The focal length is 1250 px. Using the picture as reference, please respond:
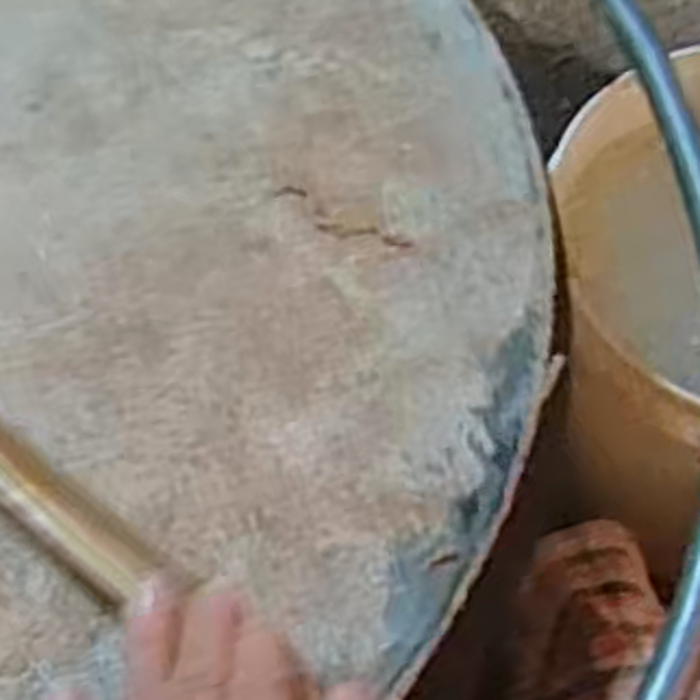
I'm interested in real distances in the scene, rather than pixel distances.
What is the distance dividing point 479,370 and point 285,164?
133 mm

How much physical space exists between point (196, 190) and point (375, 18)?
12.8 cm

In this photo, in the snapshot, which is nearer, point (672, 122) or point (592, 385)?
point (672, 122)

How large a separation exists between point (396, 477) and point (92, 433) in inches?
4.72

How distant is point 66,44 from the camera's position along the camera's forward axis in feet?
1.973

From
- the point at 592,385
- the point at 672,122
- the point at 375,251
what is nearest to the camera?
the point at 375,251

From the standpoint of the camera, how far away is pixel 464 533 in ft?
1.539

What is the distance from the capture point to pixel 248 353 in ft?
1.684

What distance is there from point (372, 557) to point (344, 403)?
65mm

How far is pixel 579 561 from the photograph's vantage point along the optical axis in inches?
24.16

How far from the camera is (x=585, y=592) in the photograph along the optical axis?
0.584m

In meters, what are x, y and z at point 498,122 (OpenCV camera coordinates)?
(0.068, -0.103, 0.564)

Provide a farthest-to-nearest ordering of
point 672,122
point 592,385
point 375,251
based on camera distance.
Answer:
point 592,385
point 672,122
point 375,251

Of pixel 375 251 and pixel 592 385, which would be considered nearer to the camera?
pixel 375 251

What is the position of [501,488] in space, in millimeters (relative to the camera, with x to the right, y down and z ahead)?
(59, 53, 477)

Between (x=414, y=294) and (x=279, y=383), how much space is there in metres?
0.068

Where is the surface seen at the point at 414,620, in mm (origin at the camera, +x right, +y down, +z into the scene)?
(24, 99, 455)

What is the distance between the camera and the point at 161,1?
0.614 metres

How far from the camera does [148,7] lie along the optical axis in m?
0.613

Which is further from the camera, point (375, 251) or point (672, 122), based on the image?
point (672, 122)

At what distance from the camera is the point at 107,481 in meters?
0.487

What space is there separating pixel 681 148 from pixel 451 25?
0.415ft

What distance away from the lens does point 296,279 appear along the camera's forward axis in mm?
529
